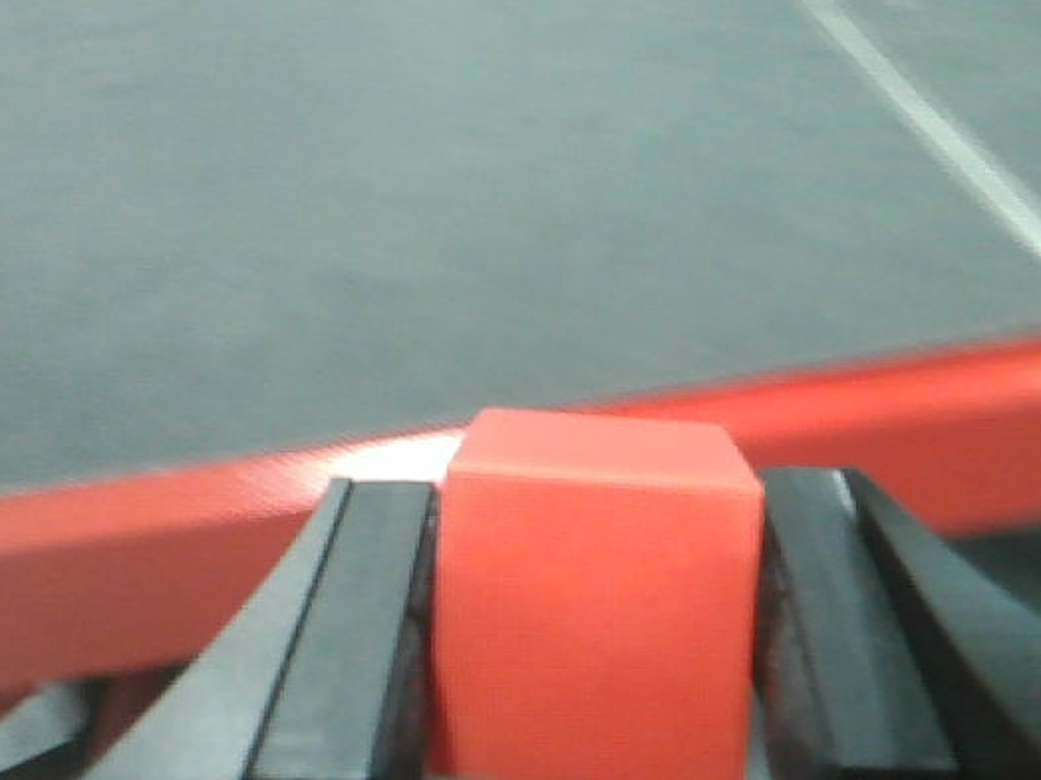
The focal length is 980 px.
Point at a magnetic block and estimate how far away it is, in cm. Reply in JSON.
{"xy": [598, 582], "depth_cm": 9.7}
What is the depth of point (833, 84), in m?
0.730
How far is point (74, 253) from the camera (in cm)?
57.6
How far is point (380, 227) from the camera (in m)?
0.594
